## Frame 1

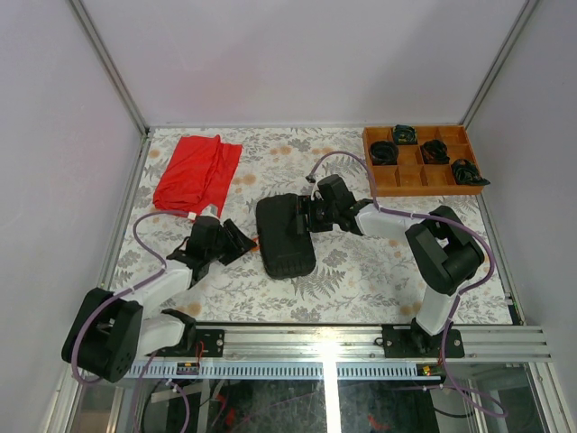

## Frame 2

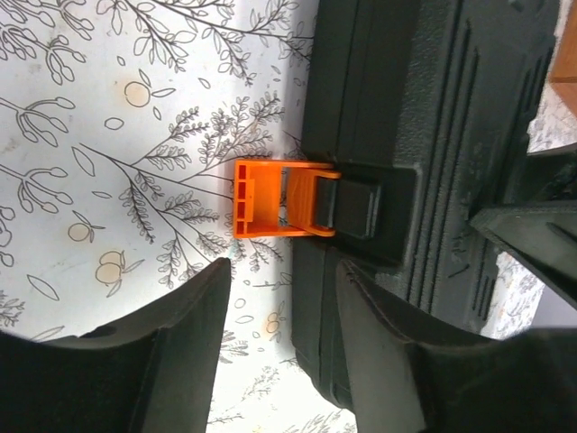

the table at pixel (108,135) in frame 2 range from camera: 12.4 centimetres
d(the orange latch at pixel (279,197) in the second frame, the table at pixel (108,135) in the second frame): 8.1 centimetres
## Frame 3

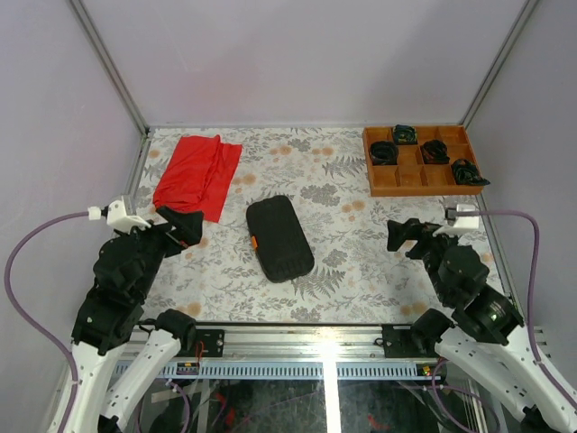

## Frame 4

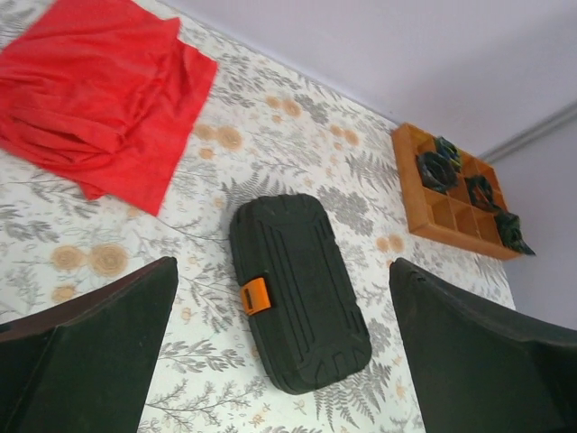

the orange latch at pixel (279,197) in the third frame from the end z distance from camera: 17.5 centimetres
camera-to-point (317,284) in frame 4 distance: 44.6 centimetres
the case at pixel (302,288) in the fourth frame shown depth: 43.0 centimetres
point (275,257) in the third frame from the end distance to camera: 19.1 centimetres
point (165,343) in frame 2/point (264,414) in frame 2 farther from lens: point (264,414) in frame 2
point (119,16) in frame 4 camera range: 50.2 centimetres
